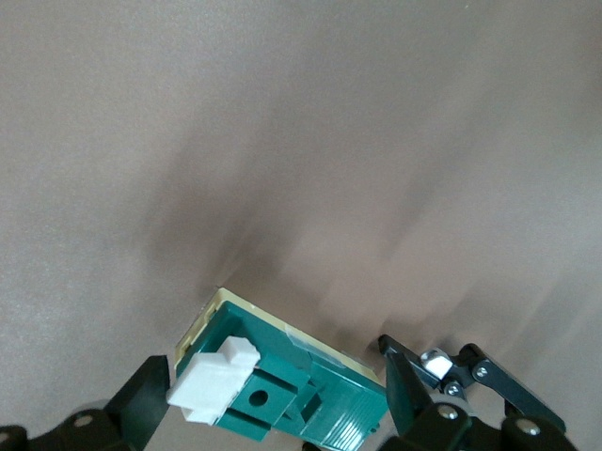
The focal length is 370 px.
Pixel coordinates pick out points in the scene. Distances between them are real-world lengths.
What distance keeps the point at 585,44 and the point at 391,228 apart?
158mm

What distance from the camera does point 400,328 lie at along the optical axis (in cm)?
23.7

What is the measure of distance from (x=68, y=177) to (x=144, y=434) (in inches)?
4.38

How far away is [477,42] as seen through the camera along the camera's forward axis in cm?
19.4

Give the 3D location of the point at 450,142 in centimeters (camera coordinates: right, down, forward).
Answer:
(8.4, -4.8, 20.7)

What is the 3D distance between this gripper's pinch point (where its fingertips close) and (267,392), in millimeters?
16

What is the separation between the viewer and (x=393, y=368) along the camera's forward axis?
0.13 meters

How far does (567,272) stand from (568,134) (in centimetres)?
10.3

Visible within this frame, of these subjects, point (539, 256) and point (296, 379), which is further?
point (539, 256)

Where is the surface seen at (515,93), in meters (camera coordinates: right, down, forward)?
(0.123, -0.078, 0.209)

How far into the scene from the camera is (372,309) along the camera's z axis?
0.743 ft

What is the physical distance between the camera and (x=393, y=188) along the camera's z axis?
0.21 m

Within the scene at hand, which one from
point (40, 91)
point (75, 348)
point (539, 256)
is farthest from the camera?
point (539, 256)

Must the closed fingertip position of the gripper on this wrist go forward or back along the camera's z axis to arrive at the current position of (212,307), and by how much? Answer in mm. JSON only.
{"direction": "forward", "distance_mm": 25}

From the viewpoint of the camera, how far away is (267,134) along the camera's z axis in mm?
178

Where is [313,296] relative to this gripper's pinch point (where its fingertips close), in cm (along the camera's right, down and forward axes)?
(1.7, -1.9, 4.8)

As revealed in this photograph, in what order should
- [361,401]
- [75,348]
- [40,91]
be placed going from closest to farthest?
1. [40,91]
2. [75,348]
3. [361,401]

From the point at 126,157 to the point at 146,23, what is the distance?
57 millimetres

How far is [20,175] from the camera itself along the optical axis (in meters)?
0.15

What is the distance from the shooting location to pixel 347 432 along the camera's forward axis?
0.21 meters

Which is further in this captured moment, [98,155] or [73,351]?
[73,351]

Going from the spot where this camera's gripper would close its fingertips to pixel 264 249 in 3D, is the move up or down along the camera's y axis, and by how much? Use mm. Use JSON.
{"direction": "up", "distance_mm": 48}

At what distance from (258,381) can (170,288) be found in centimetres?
6.6

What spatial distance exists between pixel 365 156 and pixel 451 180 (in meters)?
0.06

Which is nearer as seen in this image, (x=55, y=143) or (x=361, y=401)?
(x=55, y=143)

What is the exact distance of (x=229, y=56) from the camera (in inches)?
6.42

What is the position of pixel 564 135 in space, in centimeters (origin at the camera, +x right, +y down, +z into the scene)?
(16.6, -5.8, 22.8)
